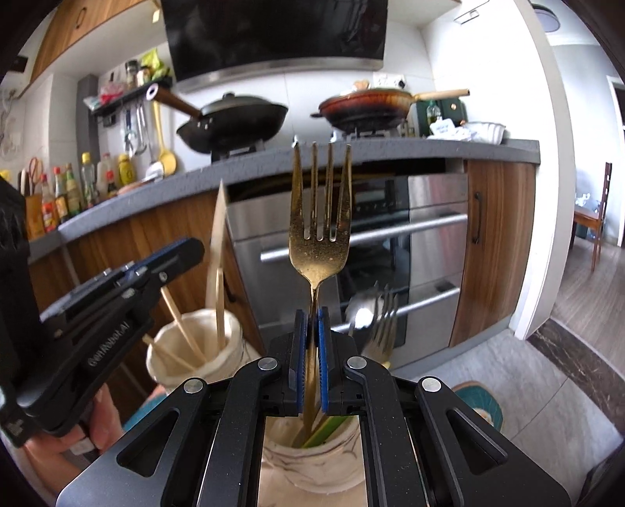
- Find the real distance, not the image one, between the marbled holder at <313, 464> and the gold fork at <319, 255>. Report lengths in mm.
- 133 mm
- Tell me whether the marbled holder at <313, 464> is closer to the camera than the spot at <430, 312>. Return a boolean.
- true
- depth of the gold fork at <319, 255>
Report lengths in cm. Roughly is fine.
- 14 cm
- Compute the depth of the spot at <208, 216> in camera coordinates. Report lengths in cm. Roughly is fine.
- 43 cm
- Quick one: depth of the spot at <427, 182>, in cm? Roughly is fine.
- 49 cm
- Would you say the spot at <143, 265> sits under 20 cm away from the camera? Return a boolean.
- true
